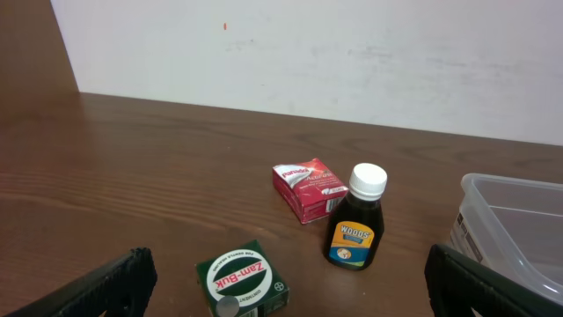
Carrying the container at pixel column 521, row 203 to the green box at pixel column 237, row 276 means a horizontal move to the left in the frame.
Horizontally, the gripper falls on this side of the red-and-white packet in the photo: left
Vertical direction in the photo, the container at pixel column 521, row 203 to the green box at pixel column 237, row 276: down.
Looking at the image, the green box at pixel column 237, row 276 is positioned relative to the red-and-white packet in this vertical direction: down.
